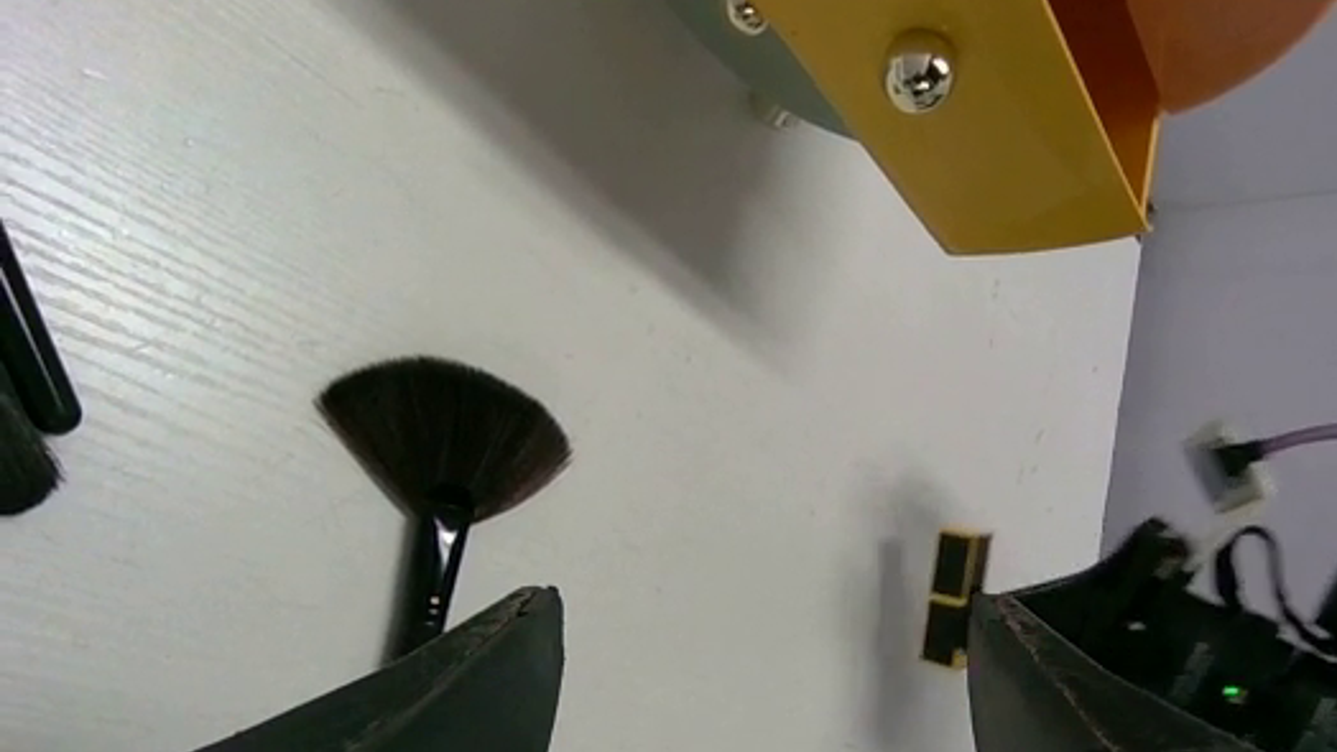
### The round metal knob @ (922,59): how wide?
1.9 centimeters

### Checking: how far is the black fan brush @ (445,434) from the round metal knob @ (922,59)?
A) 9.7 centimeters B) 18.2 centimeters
B) 18.2 centimeters

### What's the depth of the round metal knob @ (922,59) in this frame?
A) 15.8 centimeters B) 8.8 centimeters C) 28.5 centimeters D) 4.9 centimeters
C) 28.5 centimeters

